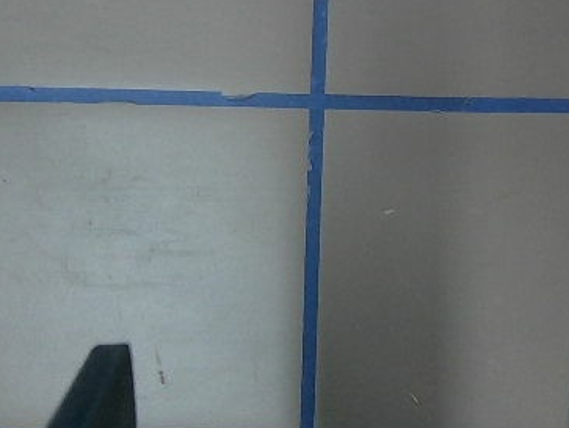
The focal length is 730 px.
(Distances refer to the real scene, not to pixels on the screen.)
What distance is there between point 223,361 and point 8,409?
0.498 feet

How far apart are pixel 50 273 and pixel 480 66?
32.3 cm

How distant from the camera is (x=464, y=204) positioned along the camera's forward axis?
496 millimetres

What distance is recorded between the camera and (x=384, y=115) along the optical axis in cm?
48.9

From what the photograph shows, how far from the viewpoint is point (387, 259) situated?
1.637 feet

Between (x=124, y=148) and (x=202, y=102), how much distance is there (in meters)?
0.06

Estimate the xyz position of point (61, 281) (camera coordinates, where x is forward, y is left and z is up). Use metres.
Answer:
(0.499, 0.151, -0.046)

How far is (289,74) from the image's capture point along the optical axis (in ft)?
1.59

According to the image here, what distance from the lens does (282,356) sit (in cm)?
50.6

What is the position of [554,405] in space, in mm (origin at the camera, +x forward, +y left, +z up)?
(511, -188, -133)

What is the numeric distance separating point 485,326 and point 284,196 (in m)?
0.17

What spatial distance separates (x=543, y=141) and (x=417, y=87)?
94 mm

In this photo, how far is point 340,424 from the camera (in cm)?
51.2

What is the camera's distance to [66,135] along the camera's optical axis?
488 millimetres

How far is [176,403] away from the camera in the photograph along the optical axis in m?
0.51

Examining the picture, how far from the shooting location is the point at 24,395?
0.51 meters

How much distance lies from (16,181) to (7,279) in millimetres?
68

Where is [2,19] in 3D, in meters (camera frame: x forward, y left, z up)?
(0.479, 0.187, 0.129)
